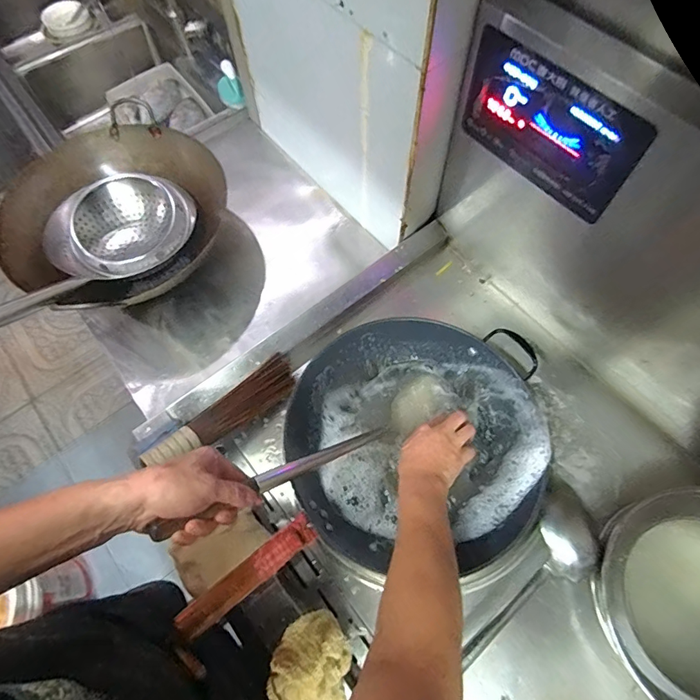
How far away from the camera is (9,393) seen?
1.62m

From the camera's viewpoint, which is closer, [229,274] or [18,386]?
[229,274]

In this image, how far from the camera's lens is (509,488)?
645 millimetres

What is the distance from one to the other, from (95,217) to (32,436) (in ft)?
3.39

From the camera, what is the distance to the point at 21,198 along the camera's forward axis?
2.927ft

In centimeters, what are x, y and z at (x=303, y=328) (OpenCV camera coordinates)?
(-8.6, -4.0, 81.1)

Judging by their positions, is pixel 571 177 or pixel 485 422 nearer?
pixel 571 177

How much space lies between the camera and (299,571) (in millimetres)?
690

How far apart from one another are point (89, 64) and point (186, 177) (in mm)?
960

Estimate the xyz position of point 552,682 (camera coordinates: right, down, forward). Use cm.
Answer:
(28.7, 47.0, 62.3)

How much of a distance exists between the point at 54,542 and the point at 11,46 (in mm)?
1925

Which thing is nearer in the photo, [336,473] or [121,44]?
[336,473]

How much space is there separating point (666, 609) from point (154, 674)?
2.462 ft

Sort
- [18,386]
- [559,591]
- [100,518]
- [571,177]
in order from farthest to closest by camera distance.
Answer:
[18,386] → [559,591] → [571,177] → [100,518]

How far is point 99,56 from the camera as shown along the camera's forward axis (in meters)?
1.45

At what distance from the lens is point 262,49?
0.96 m

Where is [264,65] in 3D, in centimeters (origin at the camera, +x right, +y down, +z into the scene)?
(-19.3, -64.2, 99.6)

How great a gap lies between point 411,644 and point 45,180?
41.08 inches

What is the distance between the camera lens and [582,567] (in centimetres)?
62.6

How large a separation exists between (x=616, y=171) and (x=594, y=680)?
2.253 ft

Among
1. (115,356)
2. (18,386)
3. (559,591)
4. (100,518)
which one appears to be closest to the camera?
(100,518)

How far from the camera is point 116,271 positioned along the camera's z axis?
0.88m

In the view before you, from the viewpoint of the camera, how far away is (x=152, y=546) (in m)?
1.42
